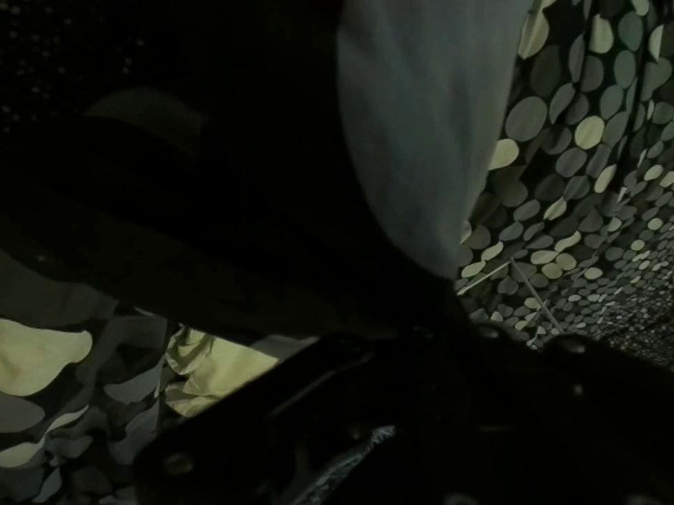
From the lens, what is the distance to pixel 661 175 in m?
0.773

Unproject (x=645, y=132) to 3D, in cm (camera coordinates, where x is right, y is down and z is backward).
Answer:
(40.9, -16.0, -69.2)

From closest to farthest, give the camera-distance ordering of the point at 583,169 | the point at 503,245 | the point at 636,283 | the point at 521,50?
the point at 521,50
the point at 583,169
the point at 503,245
the point at 636,283

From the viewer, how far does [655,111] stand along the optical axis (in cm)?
67.8

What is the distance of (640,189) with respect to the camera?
0.778 m

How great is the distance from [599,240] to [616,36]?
1.087 feet

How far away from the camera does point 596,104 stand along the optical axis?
61.9 cm

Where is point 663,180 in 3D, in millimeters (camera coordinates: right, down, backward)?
(488, -108, -783)

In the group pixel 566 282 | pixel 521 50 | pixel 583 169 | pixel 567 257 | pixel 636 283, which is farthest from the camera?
pixel 636 283

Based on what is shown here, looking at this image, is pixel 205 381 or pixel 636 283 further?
pixel 636 283

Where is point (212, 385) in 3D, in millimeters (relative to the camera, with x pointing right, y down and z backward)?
(-168, 179, -688)

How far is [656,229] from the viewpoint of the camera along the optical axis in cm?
87.7

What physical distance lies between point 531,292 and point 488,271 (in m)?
0.140

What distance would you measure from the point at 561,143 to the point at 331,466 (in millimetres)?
620

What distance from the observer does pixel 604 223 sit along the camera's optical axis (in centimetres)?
78.0

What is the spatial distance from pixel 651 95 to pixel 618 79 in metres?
0.078

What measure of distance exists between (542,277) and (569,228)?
0.445 feet

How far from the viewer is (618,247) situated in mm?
880

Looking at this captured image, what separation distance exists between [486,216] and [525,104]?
170mm

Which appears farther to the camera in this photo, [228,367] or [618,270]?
[618,270]

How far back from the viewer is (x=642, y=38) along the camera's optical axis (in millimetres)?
619

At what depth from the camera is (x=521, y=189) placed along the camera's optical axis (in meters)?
0.682
